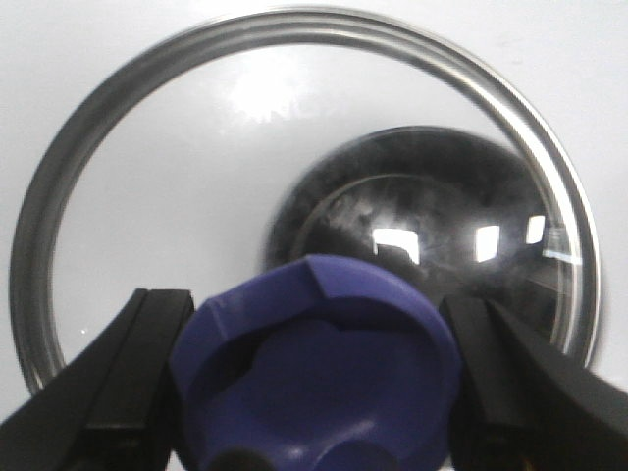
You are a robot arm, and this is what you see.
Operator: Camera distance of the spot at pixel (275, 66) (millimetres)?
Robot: That's 344 millimetres.
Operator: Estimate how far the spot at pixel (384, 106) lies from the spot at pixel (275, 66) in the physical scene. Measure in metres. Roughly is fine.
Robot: That's roughly 0.08 metres.
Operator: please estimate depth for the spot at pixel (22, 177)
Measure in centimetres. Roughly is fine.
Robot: The camera is 35 centimetres from the spot at pixel (22, 177).
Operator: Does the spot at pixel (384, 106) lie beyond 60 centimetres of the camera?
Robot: no
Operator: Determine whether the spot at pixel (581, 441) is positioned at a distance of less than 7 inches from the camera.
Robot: yes
